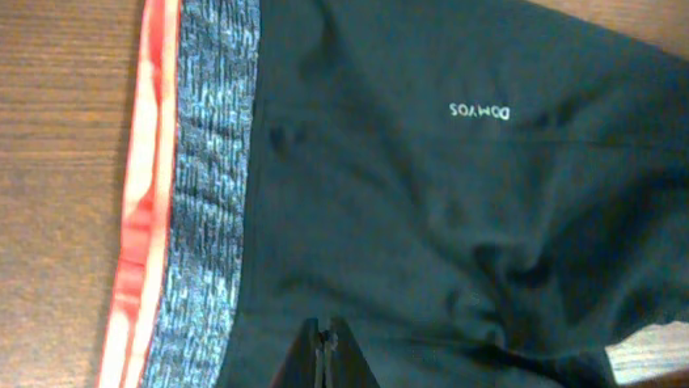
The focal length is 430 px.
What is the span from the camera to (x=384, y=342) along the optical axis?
0.242 m

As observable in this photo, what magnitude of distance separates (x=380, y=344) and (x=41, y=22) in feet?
0.787

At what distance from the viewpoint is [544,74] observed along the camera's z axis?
26.4 centimetres

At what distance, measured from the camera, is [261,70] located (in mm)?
223

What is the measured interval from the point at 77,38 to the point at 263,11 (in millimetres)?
93

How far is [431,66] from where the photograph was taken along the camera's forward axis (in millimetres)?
247

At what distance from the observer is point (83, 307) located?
205 mm

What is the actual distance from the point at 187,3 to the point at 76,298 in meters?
0.155

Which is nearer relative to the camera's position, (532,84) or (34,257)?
(34,257)

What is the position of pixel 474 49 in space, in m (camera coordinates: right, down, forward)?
(0.077, -0.086, 0.253)

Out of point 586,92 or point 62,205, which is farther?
point 586,92

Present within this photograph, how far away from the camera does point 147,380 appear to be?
0.660 feet

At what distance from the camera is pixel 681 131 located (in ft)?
0.945

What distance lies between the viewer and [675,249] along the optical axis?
0.277 meters

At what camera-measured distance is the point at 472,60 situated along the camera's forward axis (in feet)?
0.829

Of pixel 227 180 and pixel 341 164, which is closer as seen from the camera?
pixel 227 180

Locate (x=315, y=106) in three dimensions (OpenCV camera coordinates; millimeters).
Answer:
(-16, -47, 231)

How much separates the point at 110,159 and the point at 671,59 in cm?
34.9

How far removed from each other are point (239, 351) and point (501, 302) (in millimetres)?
154

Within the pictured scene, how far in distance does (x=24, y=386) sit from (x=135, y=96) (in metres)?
0.151

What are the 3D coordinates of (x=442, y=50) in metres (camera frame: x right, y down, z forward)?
(0.056, -0.083, 0.248)
